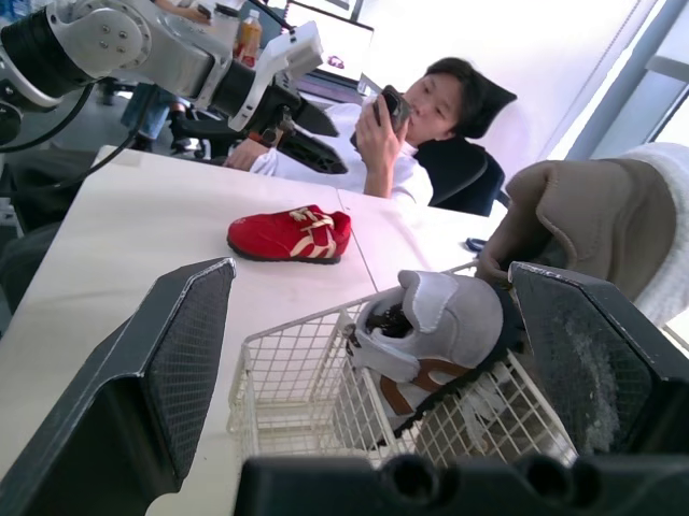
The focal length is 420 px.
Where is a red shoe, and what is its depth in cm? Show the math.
Location: (309, 235)
Opposite edges: (229, 230), (349, 236)
Apparent size = √((349 - 229)² + (236 - 230)²) = 120 px
Real size ≈ 16.0 cm
Depth = focal length · real size / apparent size = 420 · 16.0 / 120 = 56.0 cm
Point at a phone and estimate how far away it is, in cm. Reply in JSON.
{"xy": [401, 108], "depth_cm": 81.7}
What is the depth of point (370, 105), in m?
0.839
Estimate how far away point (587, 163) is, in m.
0.226
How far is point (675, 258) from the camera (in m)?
0.208
